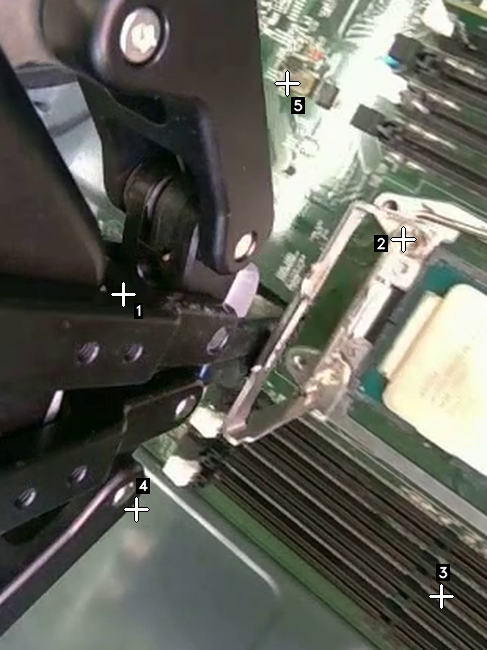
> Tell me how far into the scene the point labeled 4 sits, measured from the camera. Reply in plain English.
That's 0.209 meters.
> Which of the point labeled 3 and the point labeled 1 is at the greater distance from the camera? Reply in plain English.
My answer is the point labeled 3.
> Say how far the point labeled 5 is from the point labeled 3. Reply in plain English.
About 0.165 meters apart.
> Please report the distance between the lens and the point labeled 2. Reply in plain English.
Maybe 0.181 meters.
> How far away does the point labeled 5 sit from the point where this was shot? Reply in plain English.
Close to 0.198 meters.
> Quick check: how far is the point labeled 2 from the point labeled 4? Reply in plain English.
About 0.122 meters apart.
